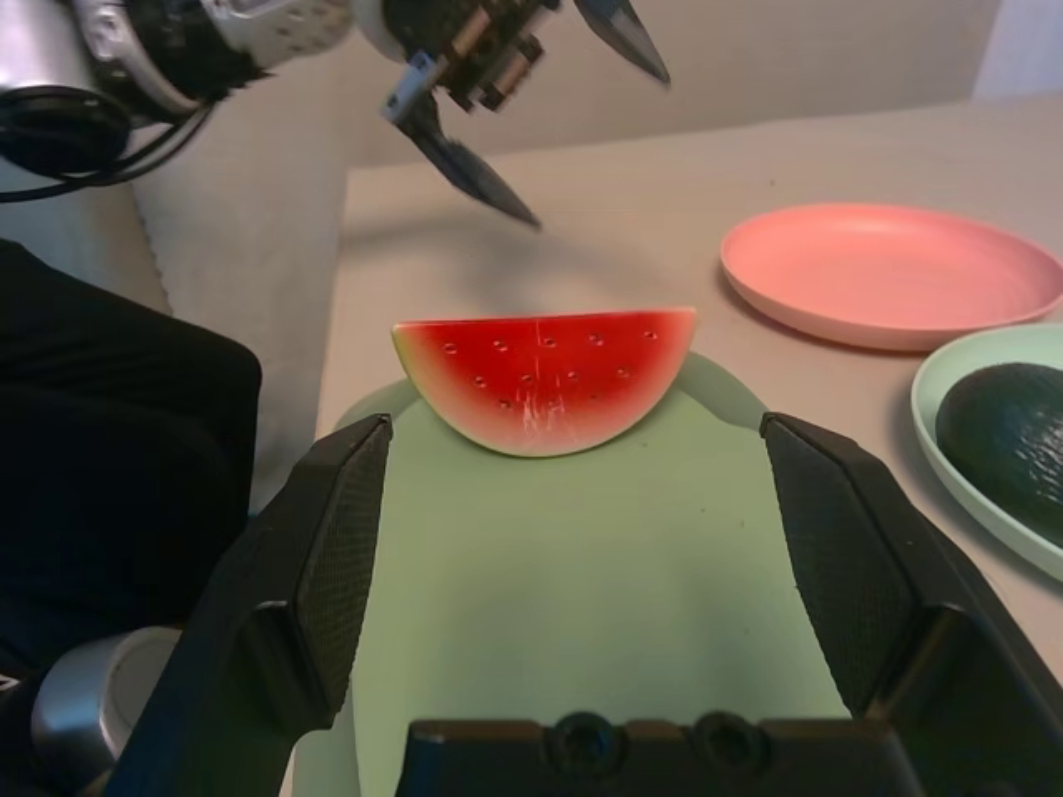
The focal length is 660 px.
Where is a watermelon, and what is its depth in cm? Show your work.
Position in the image: (547, 376)
Opposite edges: (418, 392), (674, 379)
Size in pixels = √((674 − 418)² + (392 − 379)²) = 256 px
Actual size ≈ 11.8 cm
Depth = focal length × actual size ÷ size in pixels = 660 × 11.8 ÷ 256 = 30.4 cm
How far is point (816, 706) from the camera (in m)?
0.191
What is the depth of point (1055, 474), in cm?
22.5
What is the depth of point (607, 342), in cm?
29.8
